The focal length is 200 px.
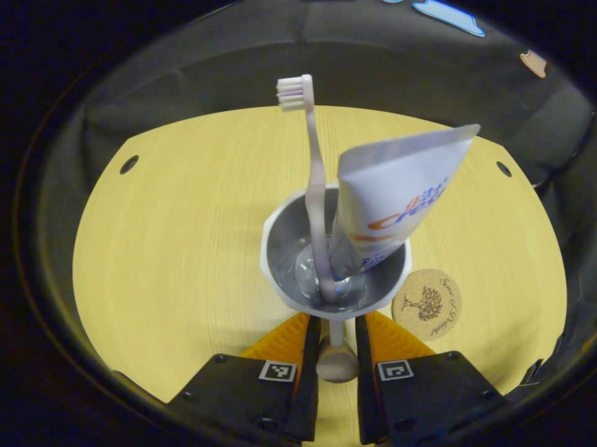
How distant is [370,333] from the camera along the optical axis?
9.6cm

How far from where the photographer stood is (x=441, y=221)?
0.229 m

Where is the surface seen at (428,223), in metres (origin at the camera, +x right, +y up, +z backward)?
(0.175, 0.000, -0.228)

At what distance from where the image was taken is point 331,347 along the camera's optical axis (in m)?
0.097

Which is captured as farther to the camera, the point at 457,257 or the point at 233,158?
the point at 233,158

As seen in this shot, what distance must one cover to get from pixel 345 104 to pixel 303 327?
19.26 inches

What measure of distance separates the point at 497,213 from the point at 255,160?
452mm

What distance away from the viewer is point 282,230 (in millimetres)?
128

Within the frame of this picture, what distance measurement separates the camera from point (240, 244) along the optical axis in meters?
0.225

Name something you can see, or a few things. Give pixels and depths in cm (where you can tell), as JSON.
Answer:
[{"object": "round cork coaster", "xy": [427, 304], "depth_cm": 17.1}, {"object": "white toothpaste tube", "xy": [397, 185]}, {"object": "light wooden desk", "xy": [176, 216], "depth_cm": 24.9}, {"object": "pale toothbrush", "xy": [313, 167]}, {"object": "white cup", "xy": [285, 249]}]

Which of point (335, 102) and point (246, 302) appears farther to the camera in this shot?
point (335, 102)

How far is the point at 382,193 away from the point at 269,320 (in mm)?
188

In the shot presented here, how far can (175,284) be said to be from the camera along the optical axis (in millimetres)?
201

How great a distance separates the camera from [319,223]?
0.117 metres

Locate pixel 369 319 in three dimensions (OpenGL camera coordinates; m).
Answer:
(0.045, -0.074, -0.114)

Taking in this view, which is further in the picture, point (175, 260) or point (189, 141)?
point (189, 141)

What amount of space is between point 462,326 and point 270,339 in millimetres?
235

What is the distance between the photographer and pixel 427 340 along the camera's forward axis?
14.9cm
